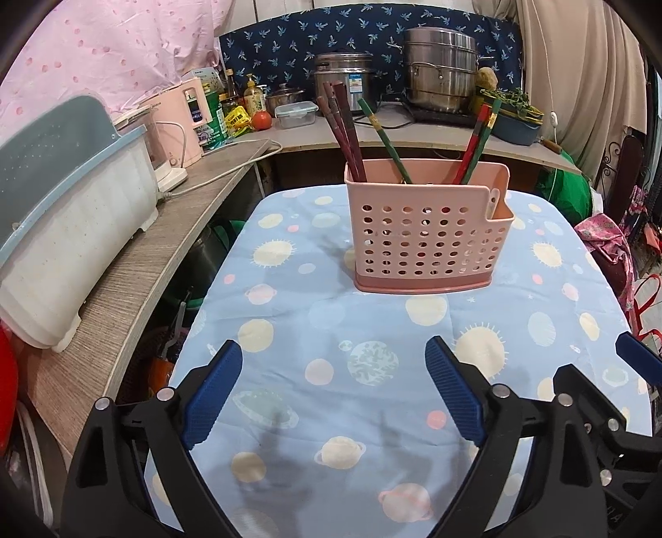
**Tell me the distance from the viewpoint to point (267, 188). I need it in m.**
Somewhere near 0.813m.

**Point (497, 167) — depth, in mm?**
About 232mm.

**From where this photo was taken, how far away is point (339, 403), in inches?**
Estimated at 8.7in.

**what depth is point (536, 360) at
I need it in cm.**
The camera is 20.5cm from point (536, 360).

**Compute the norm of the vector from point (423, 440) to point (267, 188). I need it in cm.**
They're about 81.9cm apart.

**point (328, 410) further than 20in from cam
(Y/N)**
N

